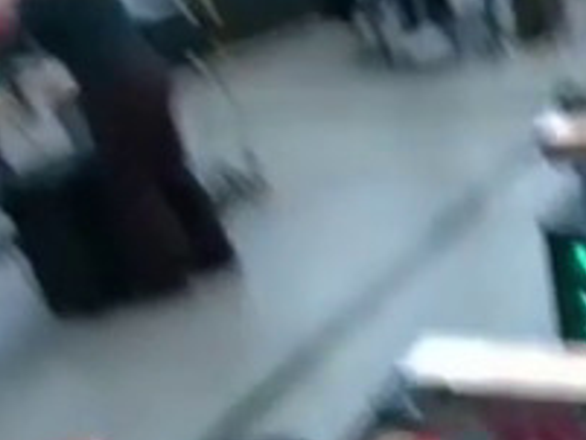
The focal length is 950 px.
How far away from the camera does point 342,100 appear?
5.43m

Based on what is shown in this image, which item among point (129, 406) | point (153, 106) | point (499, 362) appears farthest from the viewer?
point (153, 106)

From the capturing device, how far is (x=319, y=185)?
15.467 ft

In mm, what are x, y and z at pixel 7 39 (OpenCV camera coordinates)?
(-1000, -645, 3845)

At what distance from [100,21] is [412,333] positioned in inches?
64.33

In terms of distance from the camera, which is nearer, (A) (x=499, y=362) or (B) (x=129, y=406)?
(A) (x=499, y=362)

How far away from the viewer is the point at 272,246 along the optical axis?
4.18 m

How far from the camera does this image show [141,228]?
3.88 metres

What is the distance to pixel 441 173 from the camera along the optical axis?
4422mm

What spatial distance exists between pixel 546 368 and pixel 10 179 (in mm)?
3108

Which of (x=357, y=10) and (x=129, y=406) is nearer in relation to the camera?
(x=129, y=406)

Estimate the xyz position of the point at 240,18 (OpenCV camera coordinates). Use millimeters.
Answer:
(-247, -1079, 5440)

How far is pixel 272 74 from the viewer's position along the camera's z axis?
19.161 ft

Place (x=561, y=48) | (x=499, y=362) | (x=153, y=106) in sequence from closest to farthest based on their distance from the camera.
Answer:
(x=499, y=362) < (x=153, y=106) < (x=561, y=48)

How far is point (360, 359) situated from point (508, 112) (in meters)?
2.37

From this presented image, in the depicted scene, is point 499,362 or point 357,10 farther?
point 357,10

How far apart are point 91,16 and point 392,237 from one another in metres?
1.37

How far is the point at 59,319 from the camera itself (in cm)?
400.3

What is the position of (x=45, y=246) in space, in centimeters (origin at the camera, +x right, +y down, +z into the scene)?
(-90.2, 11.1, 388.4)

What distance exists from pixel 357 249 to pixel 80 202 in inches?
41.54

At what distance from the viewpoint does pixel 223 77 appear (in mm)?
5760

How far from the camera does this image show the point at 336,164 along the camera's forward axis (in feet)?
16.03

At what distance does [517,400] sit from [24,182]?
309.3 centimetres
